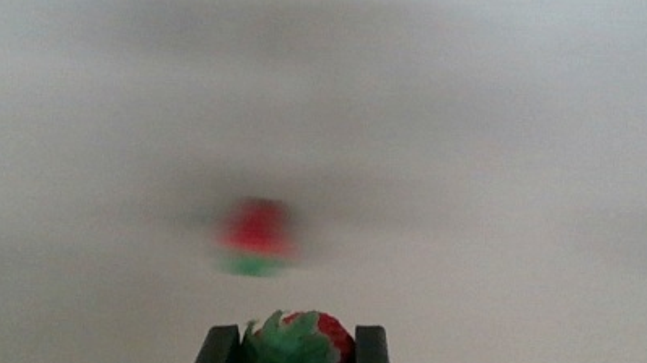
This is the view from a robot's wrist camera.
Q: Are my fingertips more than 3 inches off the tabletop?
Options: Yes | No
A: Yes
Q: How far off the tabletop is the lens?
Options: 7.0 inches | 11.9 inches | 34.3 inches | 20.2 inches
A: 11.9 inches
